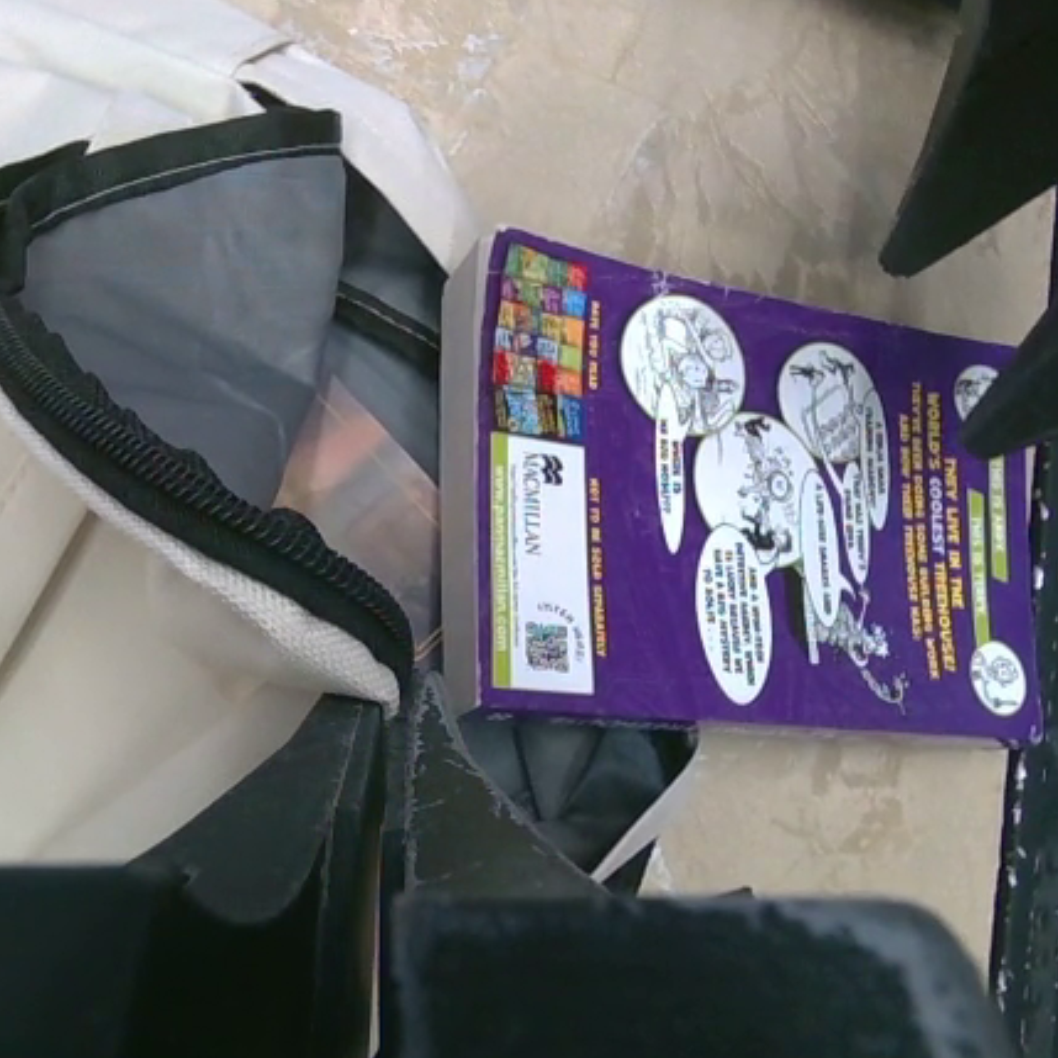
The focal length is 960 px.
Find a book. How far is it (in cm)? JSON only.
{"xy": [721, 516], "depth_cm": 27.4}
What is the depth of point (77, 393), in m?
0.137
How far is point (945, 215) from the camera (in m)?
0.289
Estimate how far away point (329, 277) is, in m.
0.247
